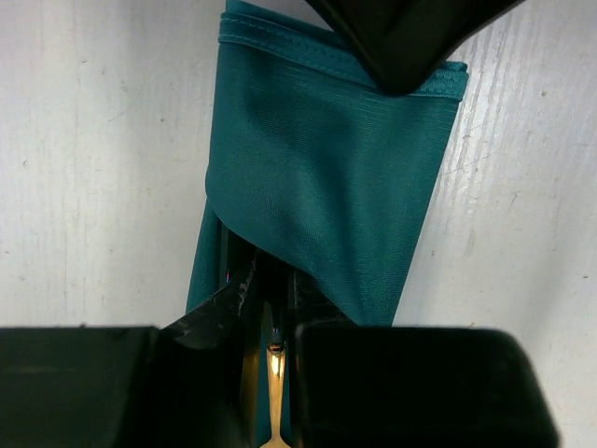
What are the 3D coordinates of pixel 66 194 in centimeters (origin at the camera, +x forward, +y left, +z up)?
(16.6, 10.3, 1.5)

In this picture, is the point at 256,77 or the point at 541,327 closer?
the point at 256,77

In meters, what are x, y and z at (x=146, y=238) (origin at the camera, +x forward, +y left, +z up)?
(0.167, 0.066, -0.005)

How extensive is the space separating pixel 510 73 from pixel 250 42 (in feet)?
0.32

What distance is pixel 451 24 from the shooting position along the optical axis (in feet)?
0.33

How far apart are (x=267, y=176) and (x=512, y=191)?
3.85 inches

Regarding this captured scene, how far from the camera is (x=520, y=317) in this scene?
0.16 m

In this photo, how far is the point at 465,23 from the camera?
100mm

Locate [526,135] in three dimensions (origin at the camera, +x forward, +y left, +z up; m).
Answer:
(0.139, -0.090, 0.035)

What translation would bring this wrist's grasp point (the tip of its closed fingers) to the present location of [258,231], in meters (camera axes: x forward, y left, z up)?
(-0.016, 0.006, 0.015)

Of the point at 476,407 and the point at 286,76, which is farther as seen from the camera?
the point at 286,76

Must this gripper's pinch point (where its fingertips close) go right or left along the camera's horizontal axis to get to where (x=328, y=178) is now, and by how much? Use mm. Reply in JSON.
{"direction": "right", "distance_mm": 19}

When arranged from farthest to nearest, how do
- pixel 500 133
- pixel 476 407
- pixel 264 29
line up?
1. pixel 500 133
2. pixel 264 29
3. pixel 476 407

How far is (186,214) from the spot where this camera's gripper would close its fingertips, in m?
0.05

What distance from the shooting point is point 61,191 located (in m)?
0.17

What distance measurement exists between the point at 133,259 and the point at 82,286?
0.105ft

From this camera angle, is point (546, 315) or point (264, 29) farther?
point (546, 315)

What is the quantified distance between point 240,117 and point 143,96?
0.05 meters

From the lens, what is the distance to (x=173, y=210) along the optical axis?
162mm

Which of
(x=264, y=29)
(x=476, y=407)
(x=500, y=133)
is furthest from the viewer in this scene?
(x=500, y=133)

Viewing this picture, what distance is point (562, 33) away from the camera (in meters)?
0.13

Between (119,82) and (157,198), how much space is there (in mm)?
50

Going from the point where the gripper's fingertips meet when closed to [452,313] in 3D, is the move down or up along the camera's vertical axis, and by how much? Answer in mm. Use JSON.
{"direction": "down", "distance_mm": 21}

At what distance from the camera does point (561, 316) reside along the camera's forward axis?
0.15 metres

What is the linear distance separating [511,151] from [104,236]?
178 millimetres

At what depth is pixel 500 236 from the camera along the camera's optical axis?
0.15 meters

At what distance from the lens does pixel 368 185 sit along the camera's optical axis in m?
0.14
